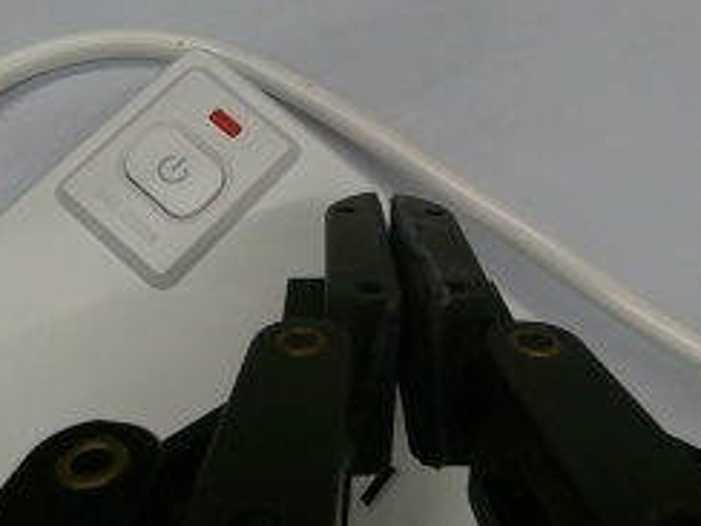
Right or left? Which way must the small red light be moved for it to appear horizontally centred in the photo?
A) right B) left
A
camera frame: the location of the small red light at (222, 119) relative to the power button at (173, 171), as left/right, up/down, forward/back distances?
right by 0.3 inches; up by 0.4 inches; forward by 0.2 inches
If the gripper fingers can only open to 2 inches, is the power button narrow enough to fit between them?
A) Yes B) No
A
